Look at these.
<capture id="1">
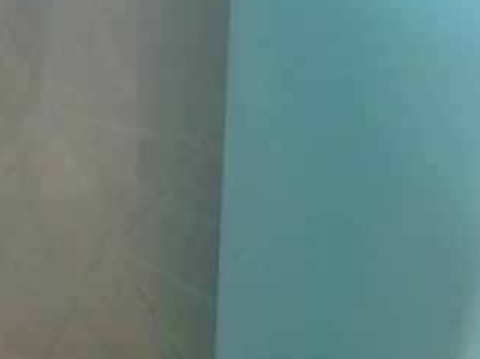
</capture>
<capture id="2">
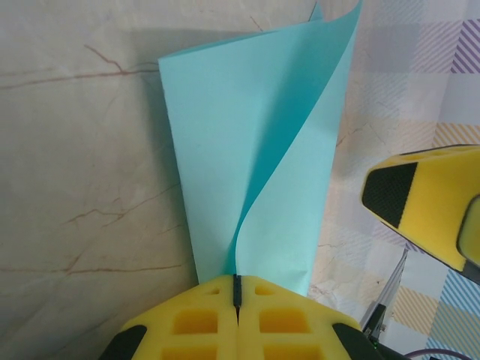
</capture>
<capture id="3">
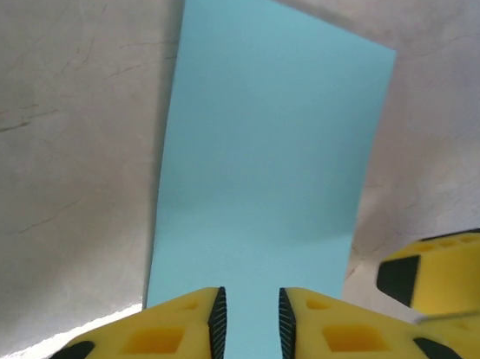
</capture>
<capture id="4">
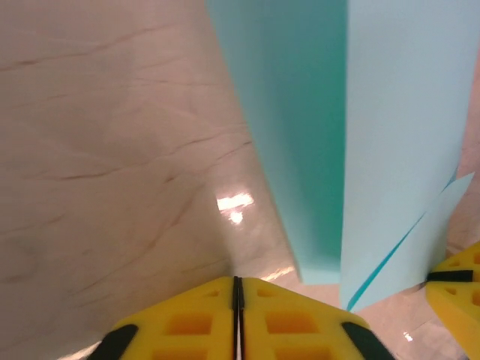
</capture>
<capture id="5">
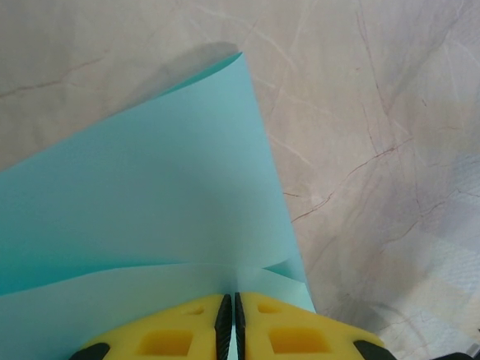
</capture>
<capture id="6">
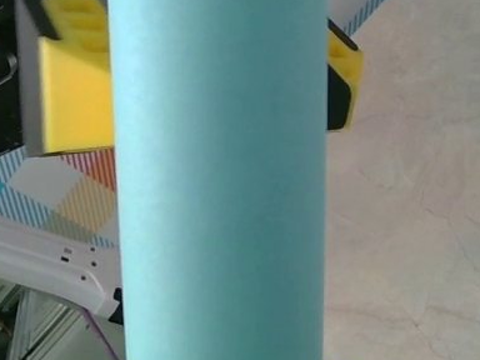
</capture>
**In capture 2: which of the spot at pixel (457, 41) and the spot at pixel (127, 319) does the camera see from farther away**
I think the spot at pixel (457, 41).

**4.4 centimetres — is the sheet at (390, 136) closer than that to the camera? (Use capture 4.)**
nope

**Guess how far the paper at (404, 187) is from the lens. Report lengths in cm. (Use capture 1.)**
Somewhere near 8 centimetres.

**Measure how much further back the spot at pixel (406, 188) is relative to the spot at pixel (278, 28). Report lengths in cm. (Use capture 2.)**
Just about 3 centimetres.

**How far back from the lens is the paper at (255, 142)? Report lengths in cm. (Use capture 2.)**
The camera is 9 centimetres from the paper at (255, 142).

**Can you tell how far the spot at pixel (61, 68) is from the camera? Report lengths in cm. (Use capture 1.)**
Maybe 7 centimetres.

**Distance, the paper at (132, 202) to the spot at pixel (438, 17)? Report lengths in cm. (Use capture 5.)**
Roughly 12 centimetres in a straight line.

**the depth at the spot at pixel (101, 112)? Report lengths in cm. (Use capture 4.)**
Close to 6 centimetres.

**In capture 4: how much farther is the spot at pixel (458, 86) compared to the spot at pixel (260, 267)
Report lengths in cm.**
2 centimetres behind.

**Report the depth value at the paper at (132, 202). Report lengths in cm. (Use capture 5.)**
7 centimetres or so.

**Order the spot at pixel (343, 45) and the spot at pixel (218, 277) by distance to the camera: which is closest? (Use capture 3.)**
The spot at pixel (218, 277) is the nearer one.

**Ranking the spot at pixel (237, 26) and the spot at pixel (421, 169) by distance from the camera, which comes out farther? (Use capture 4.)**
The spot at pixel (421, 169) is further.

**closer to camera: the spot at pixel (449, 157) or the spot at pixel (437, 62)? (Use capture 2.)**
Looks like the spot at pixel (449, 157).

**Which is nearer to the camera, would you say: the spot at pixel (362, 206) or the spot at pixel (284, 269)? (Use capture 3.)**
That's the spot at pixel (284, 269).

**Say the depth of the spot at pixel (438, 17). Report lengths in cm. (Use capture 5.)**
About 11 centimetres.

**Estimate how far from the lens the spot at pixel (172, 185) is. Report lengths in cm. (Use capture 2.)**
I'd say 7 centimetres.

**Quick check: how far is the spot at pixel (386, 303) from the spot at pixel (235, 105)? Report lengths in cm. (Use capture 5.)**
I'd say 15 centimetres.

